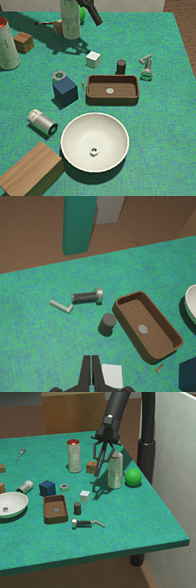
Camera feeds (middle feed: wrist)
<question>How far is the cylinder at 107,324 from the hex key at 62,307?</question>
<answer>My estimate is 93 mm.</answer>
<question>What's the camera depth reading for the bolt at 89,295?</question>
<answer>It's about 307 mm away.</answer>
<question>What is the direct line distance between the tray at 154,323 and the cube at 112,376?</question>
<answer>Best guess: 146 mm.</answer>
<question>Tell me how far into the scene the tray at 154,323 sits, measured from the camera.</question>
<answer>Estimated at 320 mm.</answer>
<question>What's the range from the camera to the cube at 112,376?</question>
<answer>The cube at 112,376 sits about 219 mm away.</answer>
